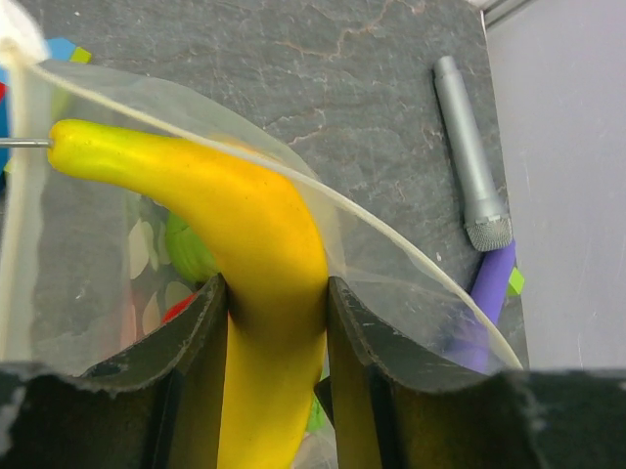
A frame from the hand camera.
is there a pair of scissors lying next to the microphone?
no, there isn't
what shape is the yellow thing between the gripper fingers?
long and curved
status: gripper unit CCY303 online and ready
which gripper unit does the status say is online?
CCY303
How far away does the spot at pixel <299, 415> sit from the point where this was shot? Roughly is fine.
I'd say 157 mm.
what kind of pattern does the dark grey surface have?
marble-like veins
